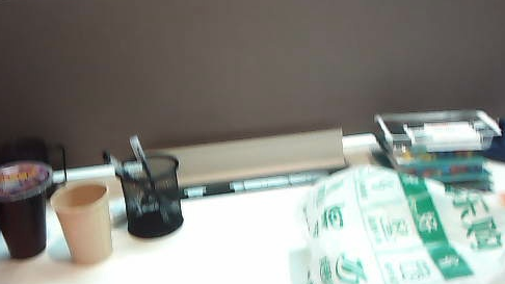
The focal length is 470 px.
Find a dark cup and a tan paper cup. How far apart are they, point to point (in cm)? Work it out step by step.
Dark cup: at (151, 201), depth ≈ 66.8 cm
Tan paper cup: at (79, 205), depth ≈ 64.4 cm
Difference in the image plane ≈ 9.3 cm
Depth difference = 66.8 - 64.4 = 2.4 cm
Total distance = √(difference in the image plane² + depth difference²) = √(9.3² + 2.4²) = 9.6 cm
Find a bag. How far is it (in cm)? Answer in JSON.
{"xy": [430, 278], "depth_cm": 36.7}
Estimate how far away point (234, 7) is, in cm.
79.1
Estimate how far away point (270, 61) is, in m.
0.832
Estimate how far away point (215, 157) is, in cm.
85.0
